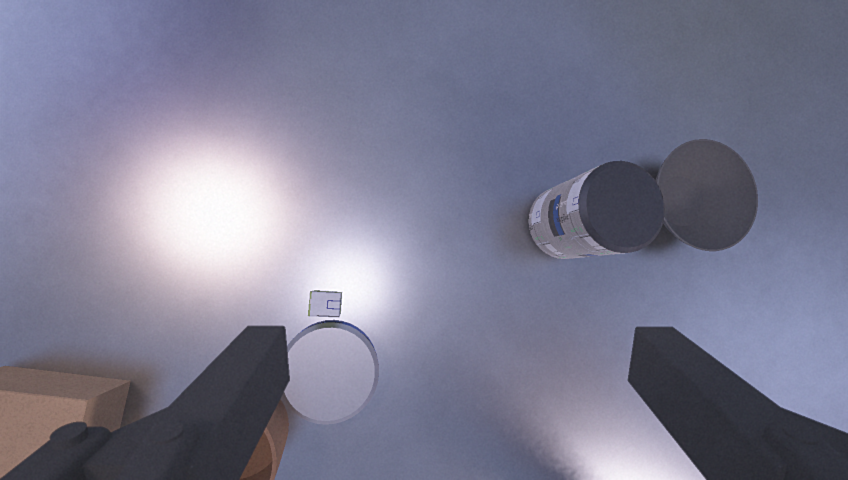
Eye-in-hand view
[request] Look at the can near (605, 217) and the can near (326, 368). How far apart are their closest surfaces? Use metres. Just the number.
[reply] 0.188
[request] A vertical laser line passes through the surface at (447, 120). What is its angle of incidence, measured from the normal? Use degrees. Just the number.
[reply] 0
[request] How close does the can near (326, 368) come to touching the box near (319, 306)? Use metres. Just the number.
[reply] 0.006
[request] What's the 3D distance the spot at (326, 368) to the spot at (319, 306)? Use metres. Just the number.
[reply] 0.055
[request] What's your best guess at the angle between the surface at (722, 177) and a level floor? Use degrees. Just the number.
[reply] 51
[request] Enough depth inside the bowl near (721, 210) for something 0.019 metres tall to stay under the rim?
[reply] yes
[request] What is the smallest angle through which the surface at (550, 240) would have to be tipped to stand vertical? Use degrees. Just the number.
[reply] 0
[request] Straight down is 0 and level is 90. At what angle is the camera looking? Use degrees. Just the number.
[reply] 10
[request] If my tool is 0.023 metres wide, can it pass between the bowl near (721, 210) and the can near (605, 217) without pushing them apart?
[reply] yes
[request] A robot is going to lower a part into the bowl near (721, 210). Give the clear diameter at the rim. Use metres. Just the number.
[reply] 0.109
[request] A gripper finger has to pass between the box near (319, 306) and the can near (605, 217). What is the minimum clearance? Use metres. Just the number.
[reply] 0.193
